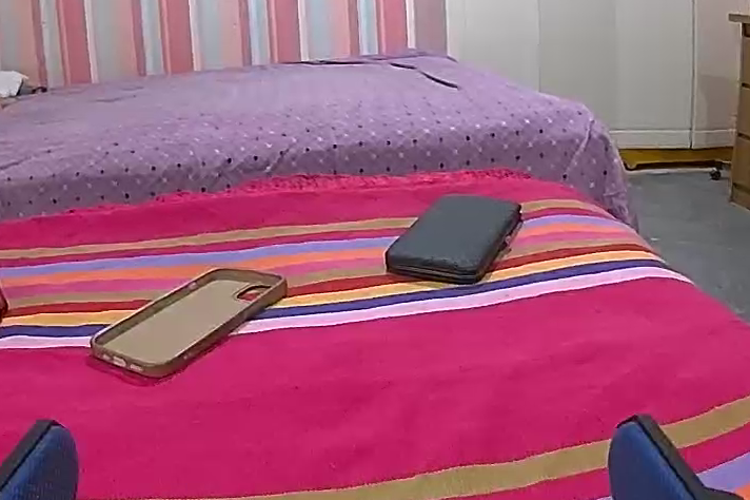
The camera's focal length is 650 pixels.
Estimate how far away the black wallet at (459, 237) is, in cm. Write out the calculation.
True size: about 8.7 cm
Edges: (404, 232), (508, 243)
Size in pixels = sqrt((508 - 404)^2 + (243 - 232)^2) = 105 px
Depth = focal length * true size / size in pixels = 650 * 8.7 / 105 = 53.9 cm
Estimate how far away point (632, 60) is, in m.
2.58
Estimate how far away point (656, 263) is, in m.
0.49
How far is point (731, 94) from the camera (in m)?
2.64
